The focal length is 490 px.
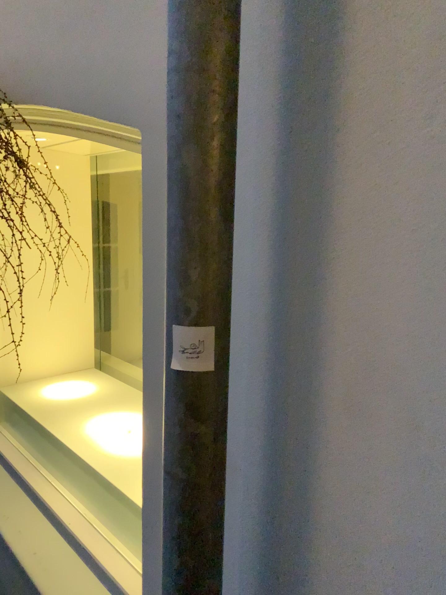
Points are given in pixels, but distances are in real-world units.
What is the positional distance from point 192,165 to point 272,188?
151 mm

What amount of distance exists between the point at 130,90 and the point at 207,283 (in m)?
0.50

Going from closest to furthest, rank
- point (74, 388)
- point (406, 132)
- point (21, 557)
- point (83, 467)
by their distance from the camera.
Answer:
point (406, 132) < point (21, 557) < point (83, 467) < point (74, 388)

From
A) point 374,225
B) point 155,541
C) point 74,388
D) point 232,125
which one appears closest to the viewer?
point 374,225

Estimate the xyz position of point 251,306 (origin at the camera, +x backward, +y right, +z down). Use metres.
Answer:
(-0.67, 0.04, 0.02)

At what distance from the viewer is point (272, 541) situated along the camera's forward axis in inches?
26.5

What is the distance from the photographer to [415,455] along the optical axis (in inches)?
19.9

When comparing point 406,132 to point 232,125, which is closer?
point 406,132

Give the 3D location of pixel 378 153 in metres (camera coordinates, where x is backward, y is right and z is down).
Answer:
(-0.51, 0.16, -0.14)

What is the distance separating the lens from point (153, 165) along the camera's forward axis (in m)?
0.84

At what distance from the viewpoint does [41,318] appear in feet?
7.21

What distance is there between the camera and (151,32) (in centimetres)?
79

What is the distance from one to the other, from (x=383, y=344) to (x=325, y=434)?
143 mm

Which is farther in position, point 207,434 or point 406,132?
point 207,434

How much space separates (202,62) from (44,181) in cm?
87

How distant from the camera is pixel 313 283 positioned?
0.59 metres

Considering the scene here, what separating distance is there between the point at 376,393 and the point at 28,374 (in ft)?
6.95

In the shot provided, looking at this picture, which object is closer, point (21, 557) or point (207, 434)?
point (207, 434)

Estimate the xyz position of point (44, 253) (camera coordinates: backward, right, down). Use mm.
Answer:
(-1181, -426, -90)

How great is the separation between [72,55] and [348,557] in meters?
1.02

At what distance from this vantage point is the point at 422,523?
506 millimetres

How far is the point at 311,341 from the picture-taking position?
600 mm

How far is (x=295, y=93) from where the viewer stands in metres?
0.59
